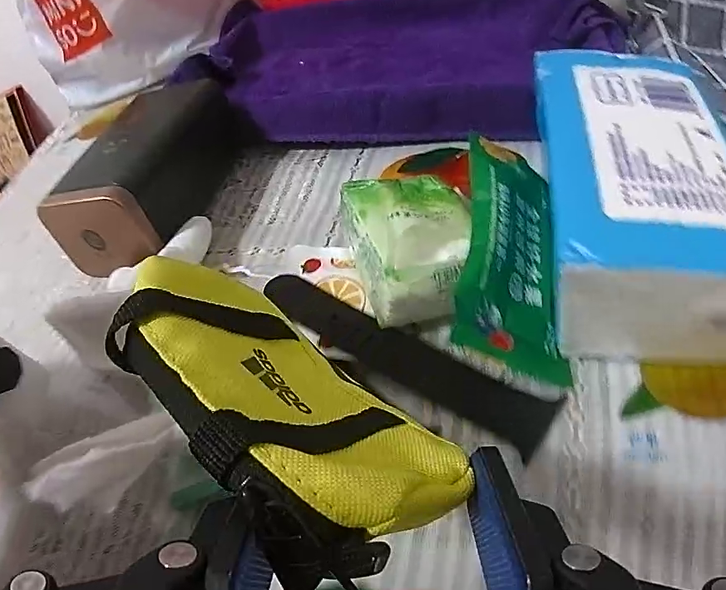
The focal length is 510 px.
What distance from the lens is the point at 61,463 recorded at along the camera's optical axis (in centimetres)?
20.2

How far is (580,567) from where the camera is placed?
2.70 inches

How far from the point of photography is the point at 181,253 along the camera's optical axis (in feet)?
0.831

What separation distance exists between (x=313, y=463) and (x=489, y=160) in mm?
170

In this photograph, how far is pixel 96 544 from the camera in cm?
18.0

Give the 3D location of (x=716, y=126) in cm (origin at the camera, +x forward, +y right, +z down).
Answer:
(17.8, 15.4, -7.7)

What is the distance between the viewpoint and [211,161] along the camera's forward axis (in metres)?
0.306

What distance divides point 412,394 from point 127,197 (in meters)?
0.173

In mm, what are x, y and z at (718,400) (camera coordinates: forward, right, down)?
(160, 137, 39)

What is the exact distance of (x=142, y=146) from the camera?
26.0 cm

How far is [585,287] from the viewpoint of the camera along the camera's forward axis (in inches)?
6.17

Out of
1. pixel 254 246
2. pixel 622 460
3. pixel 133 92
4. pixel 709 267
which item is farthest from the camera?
pixel 133 92

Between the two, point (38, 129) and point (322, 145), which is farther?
point (38, 129)

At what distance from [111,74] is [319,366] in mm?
491

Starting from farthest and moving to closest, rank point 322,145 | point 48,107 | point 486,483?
point 48,107, point 322,145, point 486,483

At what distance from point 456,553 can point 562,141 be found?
6.29 inches

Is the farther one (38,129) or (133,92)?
(38,129)

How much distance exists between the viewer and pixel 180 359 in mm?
122

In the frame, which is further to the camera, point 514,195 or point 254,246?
point 254,246

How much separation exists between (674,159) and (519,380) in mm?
108

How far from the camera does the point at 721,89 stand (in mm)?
250

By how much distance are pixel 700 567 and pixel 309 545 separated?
131 mm

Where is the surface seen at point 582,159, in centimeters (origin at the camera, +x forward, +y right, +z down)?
(18.0, 8.3, -5.3)
